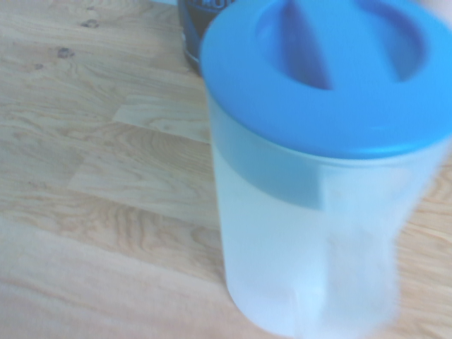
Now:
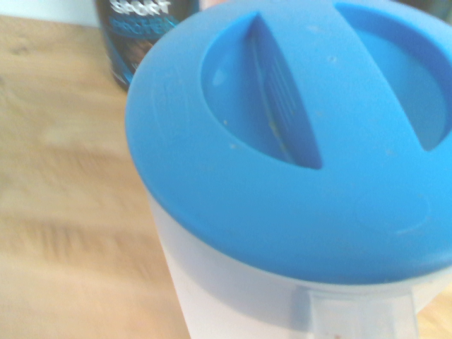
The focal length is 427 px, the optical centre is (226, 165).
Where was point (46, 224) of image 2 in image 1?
[118, 203]
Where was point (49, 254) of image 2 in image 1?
[120, 233]
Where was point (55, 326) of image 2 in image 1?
[126, 309]
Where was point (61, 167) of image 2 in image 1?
[131, 144]
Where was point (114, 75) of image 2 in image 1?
[186, 53]
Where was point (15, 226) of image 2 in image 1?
[86, 202]
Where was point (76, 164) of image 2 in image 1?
[147, 143]
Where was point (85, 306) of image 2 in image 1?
[158, 291]
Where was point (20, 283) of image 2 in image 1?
[91, 261]
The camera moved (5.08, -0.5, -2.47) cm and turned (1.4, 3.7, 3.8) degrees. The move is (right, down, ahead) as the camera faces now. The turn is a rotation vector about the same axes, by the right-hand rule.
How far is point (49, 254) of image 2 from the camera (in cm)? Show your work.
Match in image 1: (120, 233)
Lens distortion: small
With the camera's turn undone = (120, 233) rotated by (-1.4, -3.7, -3.8) degrees = (95, 253)
Shift in x = 95 - 49 = 46 px
Pixels from centre = 95 - 226 = -131 px
Depth = (focal length * move right - pixels from centre * move ahead) / shift = (427 * 5.08 - (-131) * (-2.47)) / 46 = (2169.16 - 323.57) / 46 = 1845.59 / 46 = 40.1 cm
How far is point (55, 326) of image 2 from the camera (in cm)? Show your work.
Match in image 1: (126, 309)
Lens distortion: small
With the camera's turn undone = (126, 309) rotated by (-1.4, -3.7, -3.8) degrees = (106, 331)
Shift in x = 106 - 55 = 51 px
Pixels from centre = 106 - 226 = -120 px
Depth = (focal length * move right - pixels from centre * move ahead) / shift = (427 * 5.08 - (-120) * (-2.47)) / 51 = (2169.16 - 296.4) / 51 = 1872.76 / 51 = 36.7 cm
